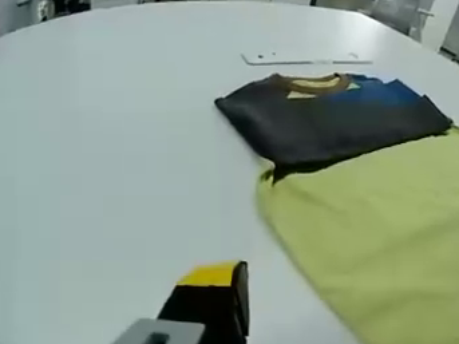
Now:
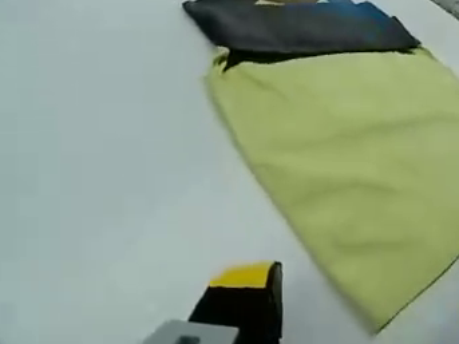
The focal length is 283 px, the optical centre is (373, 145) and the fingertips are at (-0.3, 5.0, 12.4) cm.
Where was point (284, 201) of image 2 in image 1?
[351, 319]
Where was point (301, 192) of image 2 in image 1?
[366, 309]
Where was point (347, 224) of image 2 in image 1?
[407, 334]
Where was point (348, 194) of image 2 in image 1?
[407, 306]
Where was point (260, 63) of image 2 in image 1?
[305, 173]
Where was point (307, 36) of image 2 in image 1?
[345, 135]
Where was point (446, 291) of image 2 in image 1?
out of view
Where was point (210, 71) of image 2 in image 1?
[258, 186]
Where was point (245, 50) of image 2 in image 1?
[291, 162]
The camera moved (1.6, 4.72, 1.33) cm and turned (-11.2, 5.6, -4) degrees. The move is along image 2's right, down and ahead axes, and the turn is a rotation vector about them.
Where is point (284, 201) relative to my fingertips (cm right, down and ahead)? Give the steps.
Match in image 1: (351, 319)
Lens distortion: too large to triangulate
Depth ≈ 16.5 cm
Right of the camera ≈ -5.5 cm
Down from the camera ≈ 3.5 cm
From the fingertips = (right, down, depth) − fingertips = (-5.5, 3.5, 16.5) − (-0.3, 5.0, 12.4) = (-5.2, -1.5, 4.1) cm
Is that point where the fingertips would close? no
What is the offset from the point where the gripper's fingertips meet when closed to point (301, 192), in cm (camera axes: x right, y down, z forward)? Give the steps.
Match in image 1: (366, 309)
Lens distortion: too large to triangulate
Depth ≈ 17.4 cm
Right of the camera ≈ -4.6 cm
Down from the camera ≈ 3.0 cm
From the fingertips = (right, down, depth) − fingertips = (-4.6, 3.0, 17.4) − (-0.3, 5.0, 12.4) = (-4.3, -2.0, 5.0) cm
Is that point where the fingertips would close? no
